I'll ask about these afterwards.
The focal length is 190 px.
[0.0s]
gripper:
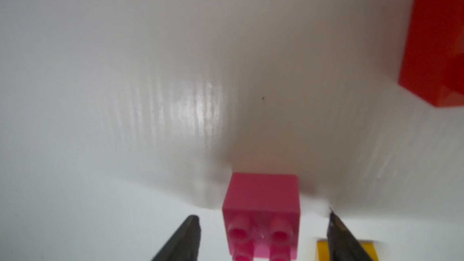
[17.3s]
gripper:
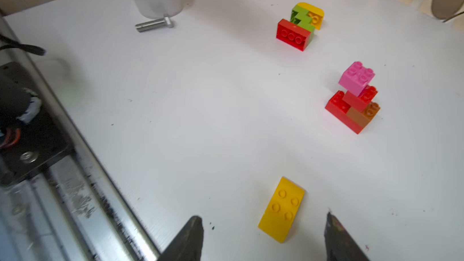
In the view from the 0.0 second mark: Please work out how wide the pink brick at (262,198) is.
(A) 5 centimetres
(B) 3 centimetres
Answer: B
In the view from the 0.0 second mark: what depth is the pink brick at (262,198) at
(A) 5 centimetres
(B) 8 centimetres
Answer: B
